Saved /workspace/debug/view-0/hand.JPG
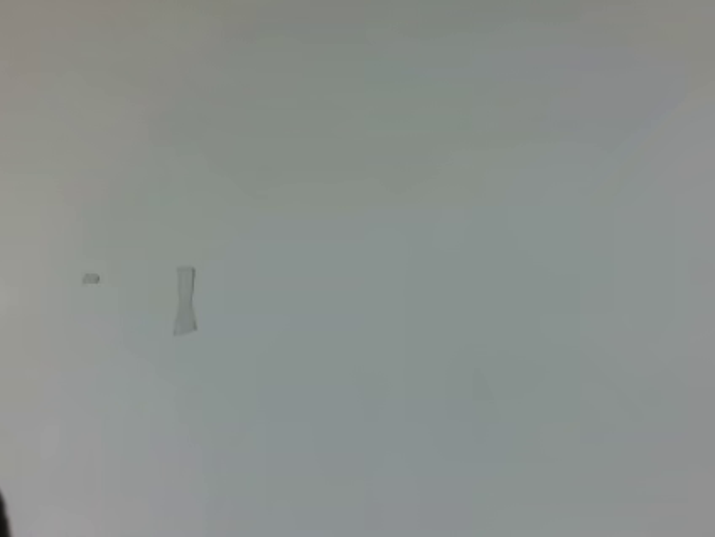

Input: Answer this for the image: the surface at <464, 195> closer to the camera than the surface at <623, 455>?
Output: No.
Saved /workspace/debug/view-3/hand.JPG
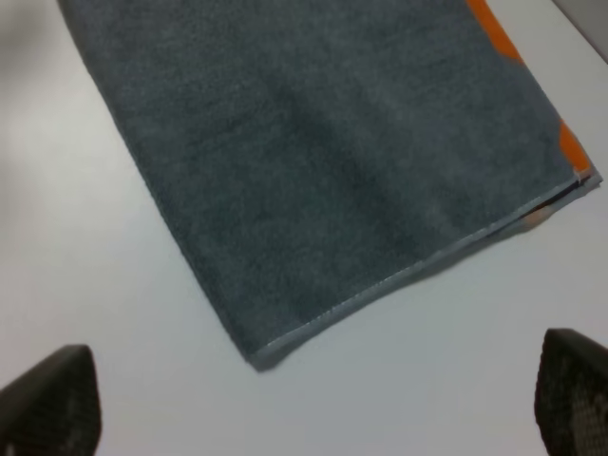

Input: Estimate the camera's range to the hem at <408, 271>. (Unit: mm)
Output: Its depth is about 409 mm.
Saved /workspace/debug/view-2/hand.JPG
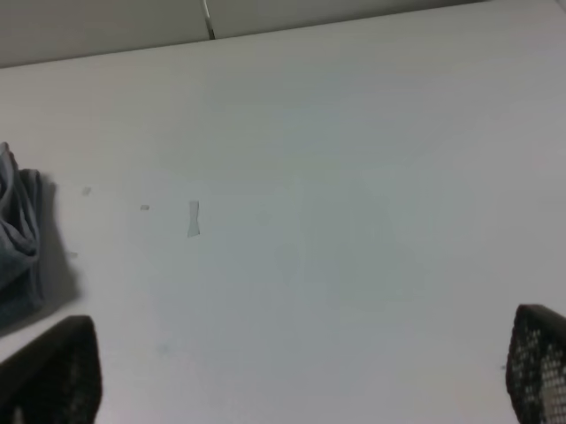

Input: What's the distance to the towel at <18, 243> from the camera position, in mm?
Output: 464 mm from the camera.
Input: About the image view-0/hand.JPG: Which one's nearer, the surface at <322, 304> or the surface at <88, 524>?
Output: Going with the surface at <88, 524>.
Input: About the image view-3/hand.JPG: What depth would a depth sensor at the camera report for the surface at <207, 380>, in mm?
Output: Roughly 361 mm.
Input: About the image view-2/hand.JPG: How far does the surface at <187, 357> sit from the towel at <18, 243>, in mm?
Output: I get 187 mm.
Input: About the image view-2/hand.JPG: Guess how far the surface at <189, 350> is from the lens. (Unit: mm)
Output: Roughly 403 mm.
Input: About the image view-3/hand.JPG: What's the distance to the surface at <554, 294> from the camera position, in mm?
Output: 443 mm, roughly.
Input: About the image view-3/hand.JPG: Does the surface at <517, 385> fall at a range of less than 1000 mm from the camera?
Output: Yes.
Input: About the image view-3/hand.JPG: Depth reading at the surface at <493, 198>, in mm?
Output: It's roughly 443 mm from the lens.
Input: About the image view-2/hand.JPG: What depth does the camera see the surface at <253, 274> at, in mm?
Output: The camera is 441 mm from the surface at <253, 274>.
